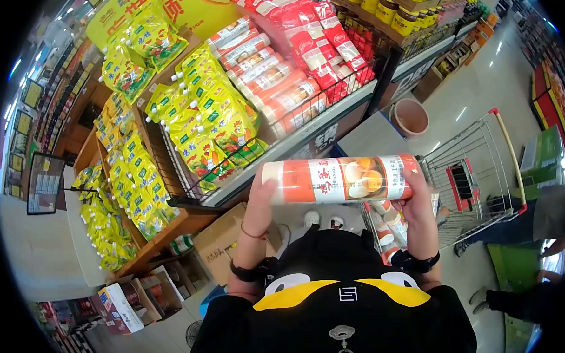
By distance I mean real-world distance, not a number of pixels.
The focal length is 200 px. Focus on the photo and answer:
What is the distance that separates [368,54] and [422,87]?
1.17 meters

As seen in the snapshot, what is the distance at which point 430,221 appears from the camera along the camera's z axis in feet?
0.83

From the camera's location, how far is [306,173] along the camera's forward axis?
275 mm

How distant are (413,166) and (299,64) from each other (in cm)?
63.9

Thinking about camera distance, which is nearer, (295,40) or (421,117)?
(295,40)

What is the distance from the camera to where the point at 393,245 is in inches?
28.35

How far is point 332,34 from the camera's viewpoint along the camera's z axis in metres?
0.62

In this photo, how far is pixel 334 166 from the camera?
27.4 centimetres

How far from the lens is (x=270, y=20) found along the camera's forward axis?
61.0 cm

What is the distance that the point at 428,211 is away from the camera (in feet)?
0.80

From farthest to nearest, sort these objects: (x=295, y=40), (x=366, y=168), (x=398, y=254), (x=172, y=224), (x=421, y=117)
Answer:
(x=421, y=117), (x=172, y=224), (x=295, y=40), (x=398, y=254), (x=366, y=168)

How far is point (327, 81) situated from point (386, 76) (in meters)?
0.35

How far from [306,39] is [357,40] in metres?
0.27

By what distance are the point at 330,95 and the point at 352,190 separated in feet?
1.64

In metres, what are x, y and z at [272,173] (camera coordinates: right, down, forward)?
(-0.015, -0.004, 0.286)

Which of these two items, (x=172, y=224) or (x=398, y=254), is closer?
(x=398, y=254)

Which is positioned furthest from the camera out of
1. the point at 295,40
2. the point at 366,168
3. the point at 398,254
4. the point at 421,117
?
the point at 421,117

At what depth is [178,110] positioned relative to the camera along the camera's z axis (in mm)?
704

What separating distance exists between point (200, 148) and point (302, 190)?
55.5 centimetres

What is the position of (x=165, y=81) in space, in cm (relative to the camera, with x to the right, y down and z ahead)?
(-49.7, -39.2, 63.8)

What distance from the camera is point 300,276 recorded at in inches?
9.57

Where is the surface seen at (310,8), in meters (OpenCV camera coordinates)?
(0.105, -0.705, 0.583)

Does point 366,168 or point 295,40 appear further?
point 295,40
